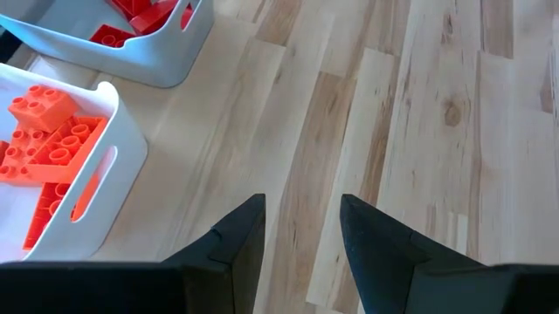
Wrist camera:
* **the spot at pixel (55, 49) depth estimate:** 27.1 centimeters
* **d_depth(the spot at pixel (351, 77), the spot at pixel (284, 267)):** 6.9 centimeters
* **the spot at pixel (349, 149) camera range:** 28.2 centimeters
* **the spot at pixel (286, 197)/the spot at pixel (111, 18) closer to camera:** the spot at pixel (286, 197)
